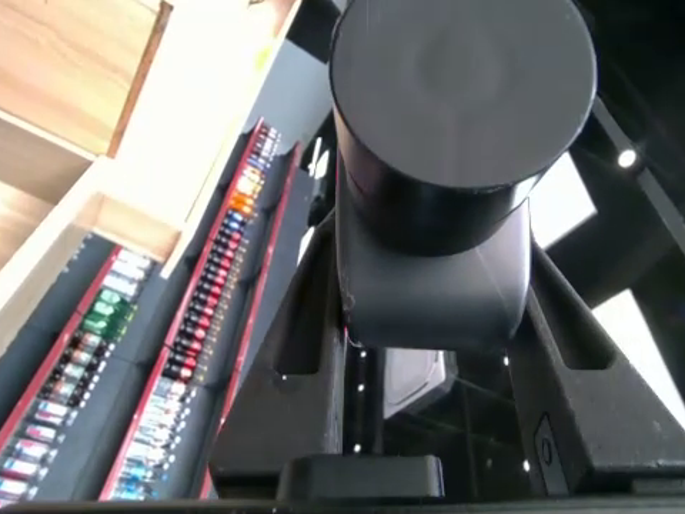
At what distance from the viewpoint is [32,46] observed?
72.3 cm

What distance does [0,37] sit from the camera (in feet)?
2.355

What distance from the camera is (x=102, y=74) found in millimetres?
744

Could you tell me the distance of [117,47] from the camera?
0.715 m

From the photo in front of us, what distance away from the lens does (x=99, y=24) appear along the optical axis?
0.695 metres

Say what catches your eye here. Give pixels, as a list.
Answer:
- container [457,157]

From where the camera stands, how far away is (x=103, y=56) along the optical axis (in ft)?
2.378

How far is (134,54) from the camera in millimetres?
719

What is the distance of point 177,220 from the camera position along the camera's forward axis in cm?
94.9
